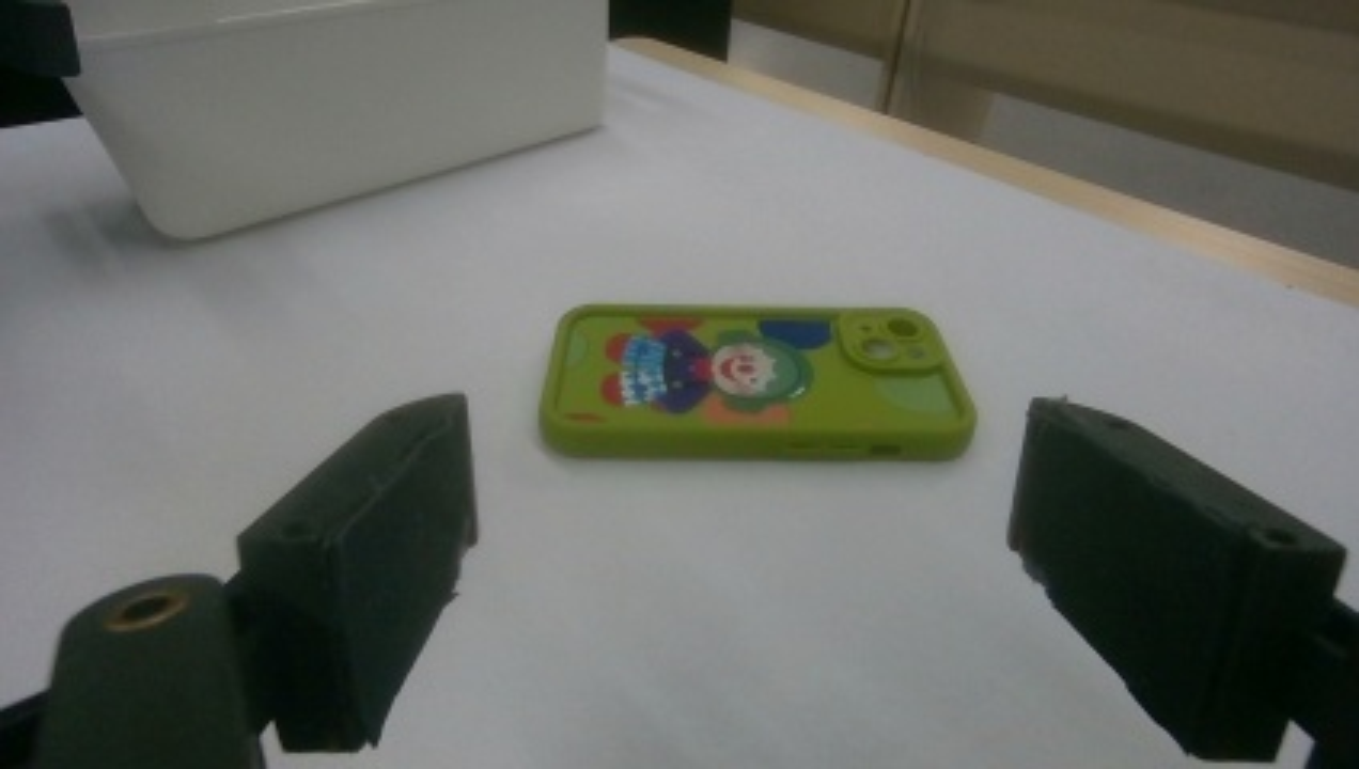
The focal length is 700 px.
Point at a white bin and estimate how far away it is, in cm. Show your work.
Location: (270, 107)
Endpoints: (88, 118), (597, 118)
Size in pixels = 597 - 88 = 509 px
Real size ≈ 25.3 cm
Distance = focal length * real size / size in pixels = 700 * 25.3 / 509 = 34.8 cm
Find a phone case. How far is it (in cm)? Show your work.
Location: (818, 382)
Endpoints: (546, 381), (959, 381)
Size in pixels = 959 - 546 = 413 px
Real size ≈ 14.8 cm
Distance = focal length * real size / size in pixels = 700 * 14.8 / 413 = 25.1 cm
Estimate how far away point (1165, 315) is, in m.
0.308
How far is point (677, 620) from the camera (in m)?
0.192
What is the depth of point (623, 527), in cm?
21.7
